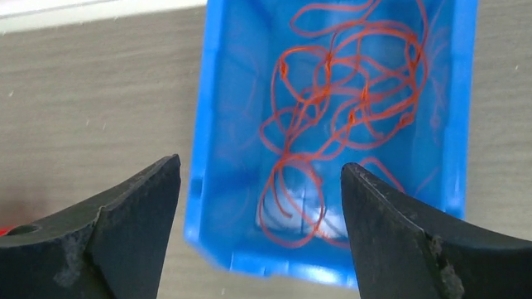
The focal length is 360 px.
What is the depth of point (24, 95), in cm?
38.9
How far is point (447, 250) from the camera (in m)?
0.064
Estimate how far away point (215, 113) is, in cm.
21.7
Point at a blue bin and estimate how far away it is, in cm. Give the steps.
Position in the image: (203, 133)
Edges: (199, 93), (469, 110)
Span in the image = √((469 − 199)² + (110 − 93)²) = 271 px
Actual span ≈ 14.6 cm
Distance = focal length × actual span / span in the image = 360 × 14.6 / 271 = 19.4 cm
